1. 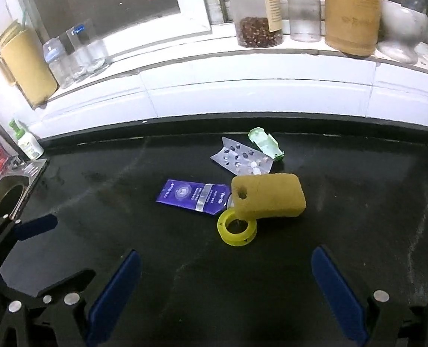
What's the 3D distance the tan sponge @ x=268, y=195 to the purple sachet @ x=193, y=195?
12.5 cm.

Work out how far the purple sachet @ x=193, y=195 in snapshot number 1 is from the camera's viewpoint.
36.9 cm.

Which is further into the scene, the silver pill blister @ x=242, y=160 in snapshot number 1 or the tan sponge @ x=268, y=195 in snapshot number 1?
The silver pill blister.

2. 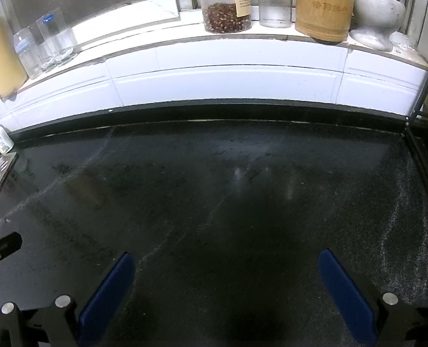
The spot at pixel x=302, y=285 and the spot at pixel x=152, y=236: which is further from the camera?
The spot at pixel x=152, y=236.

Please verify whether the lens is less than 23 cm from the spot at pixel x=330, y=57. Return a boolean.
False

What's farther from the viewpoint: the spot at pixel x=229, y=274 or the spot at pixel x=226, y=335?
The spot at pixel x=229, y=274.

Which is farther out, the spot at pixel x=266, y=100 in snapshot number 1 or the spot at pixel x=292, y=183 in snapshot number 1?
The spot at pixel x=266, y=100 in snapshot number 1.

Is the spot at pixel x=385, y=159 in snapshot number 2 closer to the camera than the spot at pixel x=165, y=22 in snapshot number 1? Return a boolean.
True

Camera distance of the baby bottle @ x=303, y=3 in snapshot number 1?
28.1 cm.

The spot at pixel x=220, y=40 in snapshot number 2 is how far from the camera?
33.1 cm.

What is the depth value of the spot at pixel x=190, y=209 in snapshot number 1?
35.9 cm.

